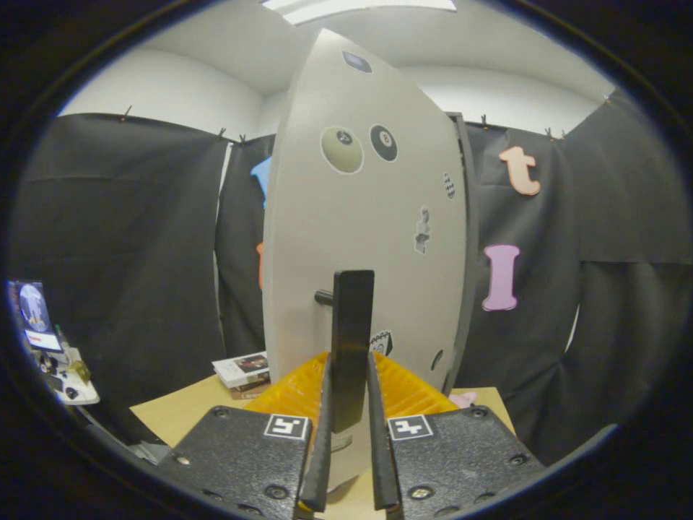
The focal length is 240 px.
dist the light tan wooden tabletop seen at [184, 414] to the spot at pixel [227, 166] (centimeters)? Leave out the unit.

141.9

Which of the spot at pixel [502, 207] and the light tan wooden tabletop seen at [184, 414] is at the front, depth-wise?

light tan wooden tabletop seen at [184, 414]

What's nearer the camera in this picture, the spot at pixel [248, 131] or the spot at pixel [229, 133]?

spot at pixel [229, 133]

